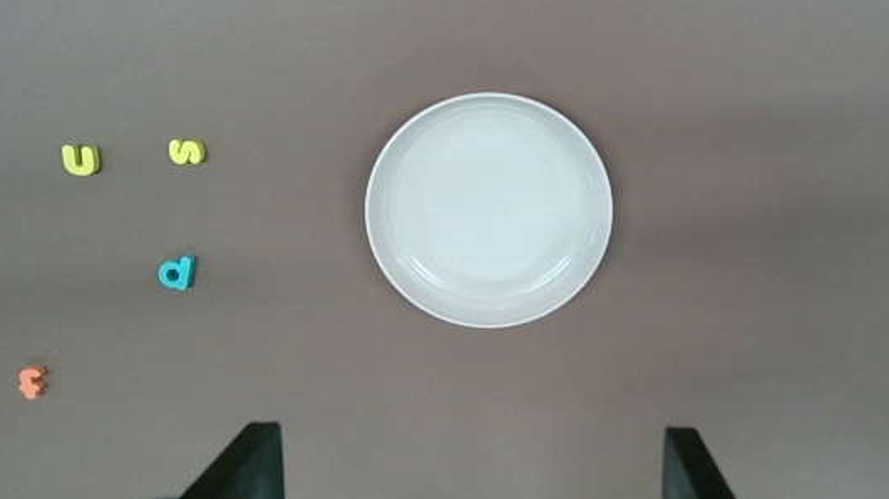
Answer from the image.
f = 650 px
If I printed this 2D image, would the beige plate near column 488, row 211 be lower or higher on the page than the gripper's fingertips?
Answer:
The beige plate near column 488, row 211 is higher in the 2D image.
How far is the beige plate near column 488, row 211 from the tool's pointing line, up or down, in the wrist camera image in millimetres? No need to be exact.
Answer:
Moving 11 millimeters up aligns it.
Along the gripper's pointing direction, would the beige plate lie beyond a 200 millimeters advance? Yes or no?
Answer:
Yes
